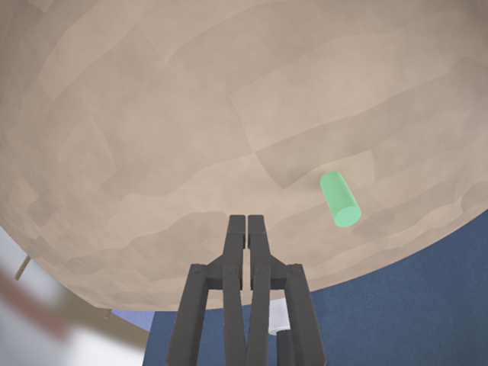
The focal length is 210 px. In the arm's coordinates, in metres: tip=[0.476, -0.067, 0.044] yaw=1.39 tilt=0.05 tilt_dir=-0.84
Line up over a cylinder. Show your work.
Cylinder: at (339, 199)
Spot straight below the gripper: (248, 163)
Offset right in the image ≈ 0.072 m
Offset up in the image ≈ -0.008 m
Image right, in the arm's axes = (cos(yaw), sin(yaw)) = (cos(1.39), sin(1.39)) = (0.180, 0.984)
Image up, in the arm's axes = (-sin(yaw), cos(yaw)) = (-0.984, 0.180)
Move = offset right * image right + offset up * image up = 0.072 * (0.180, 0.984) + (-0.008) * (-0.984, 0.180) = (0.021, 0.069) m
Target = tip + move = (0.476, -0.067) + (0.021, 0.069) = (0.497, 0.002) m
Length of the move = sqrt(0.021^2 + 0.069^2) = 0.072 m
Lined up before the move (within 0.02 m)? 0.072 >= 0.02, so no
